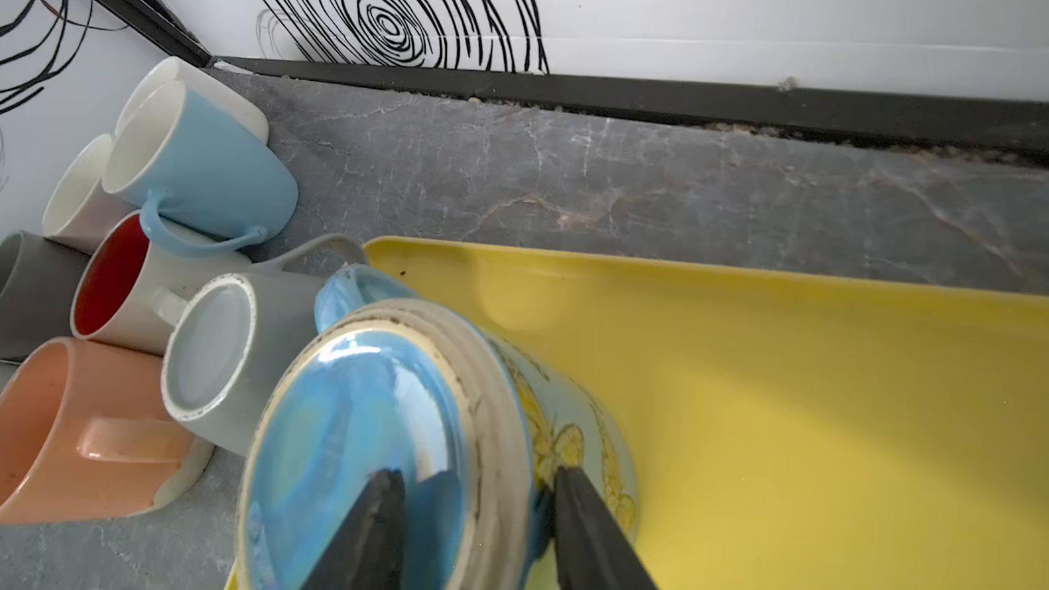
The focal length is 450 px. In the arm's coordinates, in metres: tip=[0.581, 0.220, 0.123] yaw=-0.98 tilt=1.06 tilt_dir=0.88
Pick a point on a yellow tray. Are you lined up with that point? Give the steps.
Yellow tray: at (888, 393)
Spot straight below the gripper: (472, 491)
Offset right in the image ~ 0.102 m
Offset up in the image ~ 0.026 m
Image right, in the arm's axes = (cos(yaw), sin(yaw)) = (cos(-0.98), sin(-0.98)) = (0.557, -0.830)
Image up, in the arm's axes = (-sin(yaw), cos(yaw)) = (0.830, 0.557)
Move = offset right * image right + offset up * image up = 0.102 * (0.557, -0.830) + 0.026 * (0.830, 0.557) = (0.078, -0.070) m
New position = tip + move = (0.581, 0.220) + (0.078, -0.070) = (0.659, 0.150) m
Distance to move = sqrt(0.078**2 + (-0.070)**2) = 0.105 m
Lined up (within 0.02 m)? 0.105 >= 0.02, so no
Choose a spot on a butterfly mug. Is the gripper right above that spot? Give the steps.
Butterfly mug: at (351, 434)
Spot straight below the gripper: (472, 491)
Offset right in the image ~ -0.024 m
Offset up in the image ~ 0.011 m
Image right, in the arm's axes = (cos(yaw), sin(yaw)) = (cos(-0.98), sin(-0.98)) = (0.557, -0.830)
Image up, in the arm's axes = (-sin(yaw), cos(yaw)) = (0.830, 0.557)
Move = offset right * image right + offset up * image up = -0.024 * (0.557, -0.830) + 0.011 * (0.830, 0.557) = (-0.004, 0.026) m
New position = tip + move = (0.581, 0.220) + (-0.004, 0.026) = (0.577, 0.246) m
Distance to move = sqrt((-0.004)**2 + 0.026**2) = 0.026 m
Lined up (within 0.02 m)? 0.026 >= 0.02, so no
